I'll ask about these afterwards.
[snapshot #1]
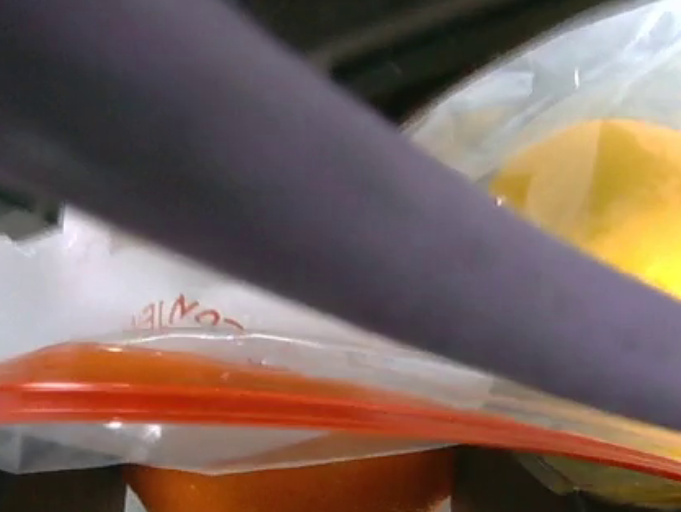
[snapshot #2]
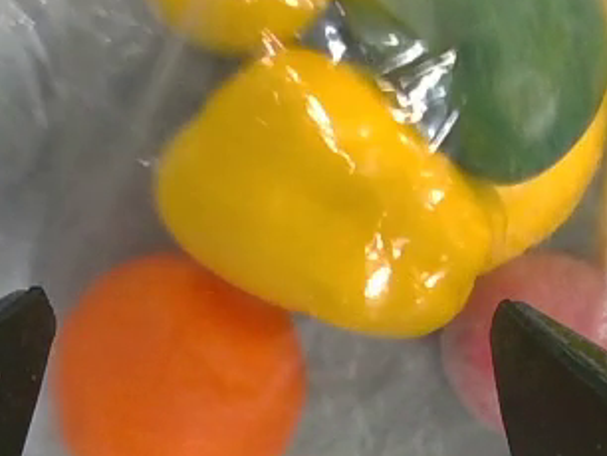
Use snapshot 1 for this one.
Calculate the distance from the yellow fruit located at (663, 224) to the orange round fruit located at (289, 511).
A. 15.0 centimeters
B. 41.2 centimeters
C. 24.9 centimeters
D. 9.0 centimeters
D. 9.0 centimeters
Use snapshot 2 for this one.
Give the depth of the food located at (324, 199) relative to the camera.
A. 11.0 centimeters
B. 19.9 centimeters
B. 19.9 centimeters
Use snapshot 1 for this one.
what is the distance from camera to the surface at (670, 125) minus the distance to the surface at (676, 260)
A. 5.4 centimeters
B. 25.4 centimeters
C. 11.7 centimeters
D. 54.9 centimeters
A. 5.4 centimeters
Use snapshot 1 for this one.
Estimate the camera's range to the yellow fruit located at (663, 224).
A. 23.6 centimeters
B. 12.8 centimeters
B. 12.8 centimeters
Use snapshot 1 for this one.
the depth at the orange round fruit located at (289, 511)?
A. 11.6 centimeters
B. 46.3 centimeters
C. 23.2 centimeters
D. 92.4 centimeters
A. 11.6 centimeters
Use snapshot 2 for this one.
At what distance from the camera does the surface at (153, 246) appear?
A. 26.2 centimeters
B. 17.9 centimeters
A. 26.2 centimeters
